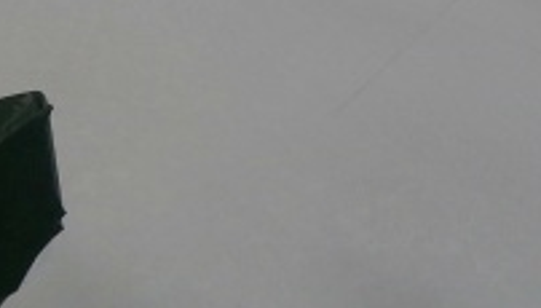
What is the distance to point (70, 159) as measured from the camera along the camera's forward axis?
0.688ft

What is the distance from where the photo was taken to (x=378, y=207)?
0.21 meters

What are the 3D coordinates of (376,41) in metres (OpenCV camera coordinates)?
(0.056, -0.060, 0.302)

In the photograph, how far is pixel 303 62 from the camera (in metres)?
0.28

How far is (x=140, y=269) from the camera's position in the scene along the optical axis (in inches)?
7.01

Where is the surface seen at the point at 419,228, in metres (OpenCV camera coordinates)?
(0.052, 0.026, 0.203)

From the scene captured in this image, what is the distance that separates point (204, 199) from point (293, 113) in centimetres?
6.2

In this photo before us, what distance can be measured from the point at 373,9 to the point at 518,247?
0.18m

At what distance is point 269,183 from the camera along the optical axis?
0.692 feet

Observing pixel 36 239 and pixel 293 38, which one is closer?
pixel 36 239

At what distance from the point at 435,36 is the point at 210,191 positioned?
174 millimetres

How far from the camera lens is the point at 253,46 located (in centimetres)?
28.2

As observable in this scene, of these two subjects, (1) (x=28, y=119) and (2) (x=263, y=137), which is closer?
(1) (x=28, y=119)

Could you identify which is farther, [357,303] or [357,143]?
[357,143]

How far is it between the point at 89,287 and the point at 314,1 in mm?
215

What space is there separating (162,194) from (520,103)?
0.578 feet

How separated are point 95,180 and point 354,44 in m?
0.15

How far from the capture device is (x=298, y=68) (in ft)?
0.89

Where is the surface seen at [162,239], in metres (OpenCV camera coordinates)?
(-0.034, 0.026, 0.187)

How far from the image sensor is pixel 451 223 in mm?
206

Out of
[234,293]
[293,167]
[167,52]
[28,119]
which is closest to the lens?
[28,119]

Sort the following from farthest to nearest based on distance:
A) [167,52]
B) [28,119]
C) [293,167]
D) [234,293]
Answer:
[167,52] > [293,167] > [234,293] > [28,119]

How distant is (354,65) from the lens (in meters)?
0.28
